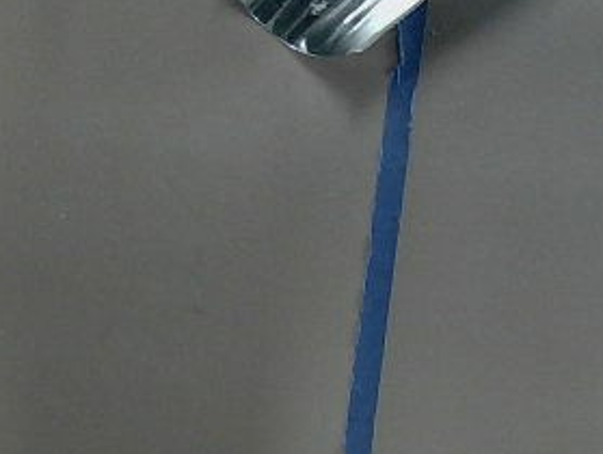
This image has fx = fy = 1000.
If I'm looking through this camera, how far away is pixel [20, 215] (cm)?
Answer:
36.9 centimeters
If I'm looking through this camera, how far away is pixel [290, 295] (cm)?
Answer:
35.7 centimeters
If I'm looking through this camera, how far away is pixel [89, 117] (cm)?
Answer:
36.7 centimeters
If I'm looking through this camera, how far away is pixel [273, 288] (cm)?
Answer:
35.8 centimeters
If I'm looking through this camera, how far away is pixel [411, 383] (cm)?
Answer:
35.1 centimeters
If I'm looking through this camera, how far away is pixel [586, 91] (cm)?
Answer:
34.6 centimeters
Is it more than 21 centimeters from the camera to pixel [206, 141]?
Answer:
yes
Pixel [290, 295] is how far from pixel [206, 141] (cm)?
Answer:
6.2 centimeters
